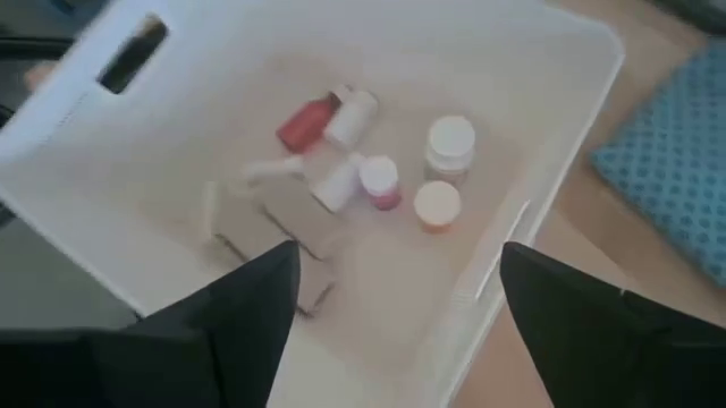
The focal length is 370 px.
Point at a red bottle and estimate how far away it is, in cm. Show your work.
Position in the image: (301, 130)
Endpoints: (285, 144), (349, 91)
Size in the image = √((349 − 285)² + (144 − 91)²) = 83 px
Actual size ≈ 10.5 cm
Depth = focal length × actual size ÷ size in the image = 370 × 10.5 ÷ 83 = 46.8 cm
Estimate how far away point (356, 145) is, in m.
0.471
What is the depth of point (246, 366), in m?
0.079
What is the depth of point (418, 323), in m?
0.398
